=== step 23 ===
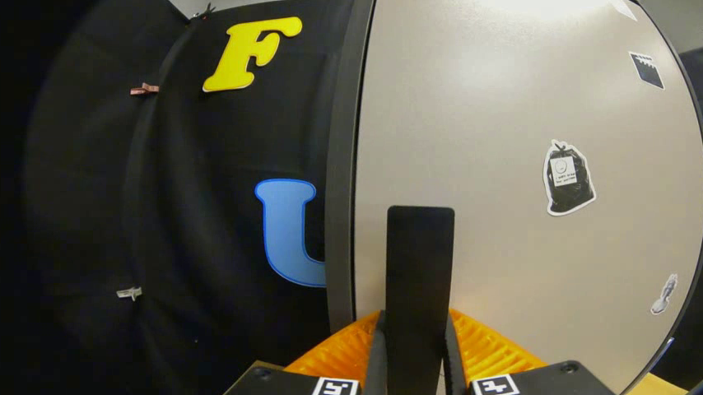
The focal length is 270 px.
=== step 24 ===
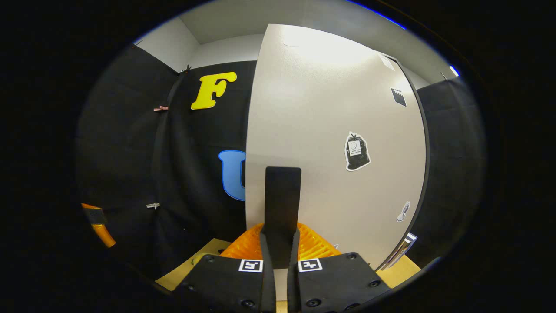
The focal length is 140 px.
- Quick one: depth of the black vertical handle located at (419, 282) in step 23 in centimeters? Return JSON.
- {"result_cm": 10.5}
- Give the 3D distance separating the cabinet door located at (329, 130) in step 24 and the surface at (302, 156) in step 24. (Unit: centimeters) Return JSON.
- {"result_cm": 5.4}
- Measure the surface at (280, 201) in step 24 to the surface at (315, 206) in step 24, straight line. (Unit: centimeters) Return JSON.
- {"result_cm": 6.7}
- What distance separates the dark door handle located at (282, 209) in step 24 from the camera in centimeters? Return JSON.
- {"result_cm": 13.2}
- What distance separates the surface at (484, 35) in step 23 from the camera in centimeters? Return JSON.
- {"result_cm": 13.4}
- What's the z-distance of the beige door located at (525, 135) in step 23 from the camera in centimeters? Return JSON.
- {"result_cm": 12.9}
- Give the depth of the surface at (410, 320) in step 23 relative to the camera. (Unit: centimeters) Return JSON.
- {"result_cm": 10.5}
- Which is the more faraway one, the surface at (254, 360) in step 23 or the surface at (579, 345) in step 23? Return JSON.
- {"result": "surface at (254, 360) in step 23"}
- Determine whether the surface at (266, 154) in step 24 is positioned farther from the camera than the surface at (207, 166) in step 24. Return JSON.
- {"result": false}
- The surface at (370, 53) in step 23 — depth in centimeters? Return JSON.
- {"result_cm": 15.5}
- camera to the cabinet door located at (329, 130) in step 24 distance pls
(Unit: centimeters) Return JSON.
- {"result_cm": 17.1}
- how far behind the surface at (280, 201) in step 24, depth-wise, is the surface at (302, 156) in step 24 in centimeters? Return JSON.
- {"result_cm": 3.9}
